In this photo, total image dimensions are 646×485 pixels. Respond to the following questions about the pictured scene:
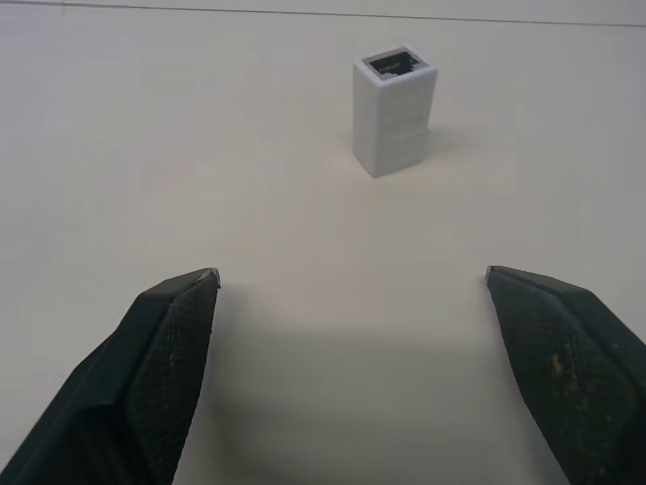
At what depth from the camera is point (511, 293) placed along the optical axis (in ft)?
0.287

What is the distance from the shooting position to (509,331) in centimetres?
8.8

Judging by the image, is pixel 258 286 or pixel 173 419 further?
pixel 258 286

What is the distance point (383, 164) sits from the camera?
5.10 inches

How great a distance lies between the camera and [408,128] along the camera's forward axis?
122mm

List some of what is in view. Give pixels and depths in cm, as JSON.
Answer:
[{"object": "coupler", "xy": [394, 112], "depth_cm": 11.5}]

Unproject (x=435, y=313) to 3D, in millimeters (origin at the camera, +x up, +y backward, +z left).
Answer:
(-18, -102, -29)

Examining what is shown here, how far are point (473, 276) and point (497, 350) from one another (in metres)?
0.021

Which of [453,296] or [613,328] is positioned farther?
[453,296]

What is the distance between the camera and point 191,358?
7.9cm

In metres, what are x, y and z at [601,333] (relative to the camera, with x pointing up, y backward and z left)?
(-0.014, -0.063, -0.044)

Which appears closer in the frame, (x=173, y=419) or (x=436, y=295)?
(x=173, y=419)

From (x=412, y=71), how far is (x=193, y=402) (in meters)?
0.101

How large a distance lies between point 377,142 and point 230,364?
0.248 feet

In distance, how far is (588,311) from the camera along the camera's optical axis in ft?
0.220

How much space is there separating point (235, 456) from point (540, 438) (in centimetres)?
6.5

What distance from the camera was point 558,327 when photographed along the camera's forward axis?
0.070 metres

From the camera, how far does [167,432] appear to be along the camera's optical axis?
2.65 inches
